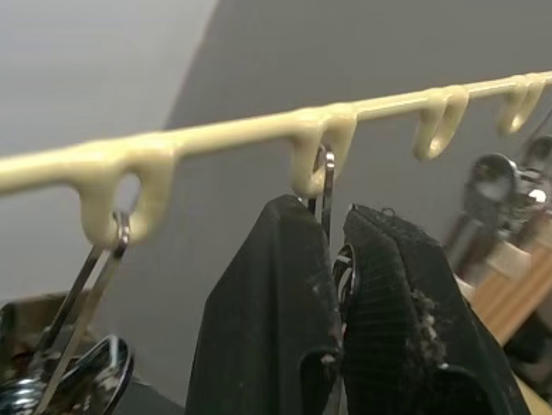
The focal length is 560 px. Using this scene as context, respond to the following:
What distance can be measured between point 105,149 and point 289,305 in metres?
0.03

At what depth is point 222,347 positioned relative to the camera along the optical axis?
6.7cm

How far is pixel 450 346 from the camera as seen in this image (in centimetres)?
6.6

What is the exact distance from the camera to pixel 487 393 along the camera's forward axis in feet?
0.21

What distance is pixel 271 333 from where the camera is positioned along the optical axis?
0.07 m

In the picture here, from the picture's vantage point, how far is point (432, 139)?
0.416 ft

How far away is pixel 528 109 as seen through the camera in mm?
117

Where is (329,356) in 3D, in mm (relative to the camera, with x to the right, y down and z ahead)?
(6, 17, 64)

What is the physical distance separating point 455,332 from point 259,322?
0.02 metres

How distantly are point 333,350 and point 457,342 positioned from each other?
0.050 ft

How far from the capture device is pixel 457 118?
0.412 ft

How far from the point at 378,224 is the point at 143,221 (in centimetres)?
3.6

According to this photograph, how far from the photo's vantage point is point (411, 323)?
2.71 inches

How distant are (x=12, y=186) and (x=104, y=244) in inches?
0.69

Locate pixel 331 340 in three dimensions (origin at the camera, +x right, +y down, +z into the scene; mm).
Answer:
(6, 15, 65)

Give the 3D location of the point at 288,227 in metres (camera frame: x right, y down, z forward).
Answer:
(0.002, 0.003, 0.082)

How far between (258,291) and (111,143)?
0.093ft

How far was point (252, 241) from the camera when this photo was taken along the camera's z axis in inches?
3.30
